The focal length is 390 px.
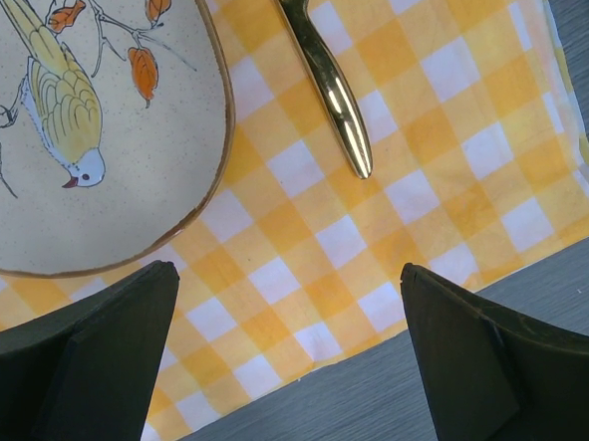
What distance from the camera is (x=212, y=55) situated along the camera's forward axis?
0.187 m

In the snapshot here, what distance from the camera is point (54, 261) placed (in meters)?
0.218

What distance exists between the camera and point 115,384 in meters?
0.098

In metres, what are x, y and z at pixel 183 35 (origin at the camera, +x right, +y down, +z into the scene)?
(-0.054, -0.091, 0.191)

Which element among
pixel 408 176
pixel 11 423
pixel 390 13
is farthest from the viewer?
pixel 408 176

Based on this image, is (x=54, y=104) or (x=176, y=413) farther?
(x=176, y=413)

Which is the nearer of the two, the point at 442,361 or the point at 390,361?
the point at 442,361

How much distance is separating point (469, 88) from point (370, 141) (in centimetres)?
6.1

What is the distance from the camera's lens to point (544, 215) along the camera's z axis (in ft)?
0.765

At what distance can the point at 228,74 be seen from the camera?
0.188m

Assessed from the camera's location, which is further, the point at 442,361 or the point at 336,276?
the point at 336,276

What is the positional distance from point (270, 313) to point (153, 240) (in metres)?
0.088

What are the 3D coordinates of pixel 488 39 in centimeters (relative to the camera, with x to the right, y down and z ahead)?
(10.3, -9.7, 20.6)

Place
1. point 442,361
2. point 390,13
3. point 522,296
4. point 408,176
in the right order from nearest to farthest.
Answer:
point 442,361 < point 390,13 < point 408,176 < point 522,296

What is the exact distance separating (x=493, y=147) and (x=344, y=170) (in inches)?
3.45

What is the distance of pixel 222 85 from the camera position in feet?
0.625

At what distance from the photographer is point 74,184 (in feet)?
0.710

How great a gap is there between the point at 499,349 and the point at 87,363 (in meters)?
0.088

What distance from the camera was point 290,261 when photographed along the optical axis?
0.242 metres

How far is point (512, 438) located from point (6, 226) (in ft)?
0.832

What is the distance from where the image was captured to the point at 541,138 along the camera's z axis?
224 millimetres

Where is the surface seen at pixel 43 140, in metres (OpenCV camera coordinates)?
(-0.135, -0.043, 0.209)

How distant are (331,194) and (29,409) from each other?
0.602 ft
